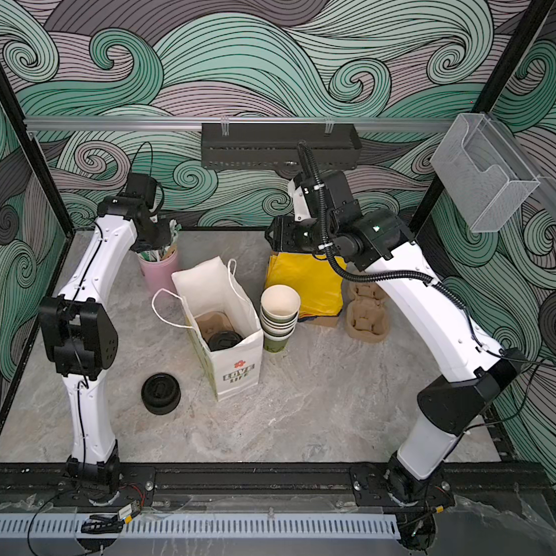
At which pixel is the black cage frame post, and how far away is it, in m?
(64, 222), 1.219 m
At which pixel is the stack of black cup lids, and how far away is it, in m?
(161, 393), 0.834 m
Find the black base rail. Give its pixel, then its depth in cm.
(368, 483), 74.4 cm
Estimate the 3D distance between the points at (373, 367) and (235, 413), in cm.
36.8
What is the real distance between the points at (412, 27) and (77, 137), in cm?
87.8
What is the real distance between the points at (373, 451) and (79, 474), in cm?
60.8
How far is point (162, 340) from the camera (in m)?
0.973
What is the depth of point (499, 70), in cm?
85.8
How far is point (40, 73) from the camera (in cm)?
88.6
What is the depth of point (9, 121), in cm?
94.2
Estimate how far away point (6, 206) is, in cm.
93.3
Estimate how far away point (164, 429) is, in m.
0.828
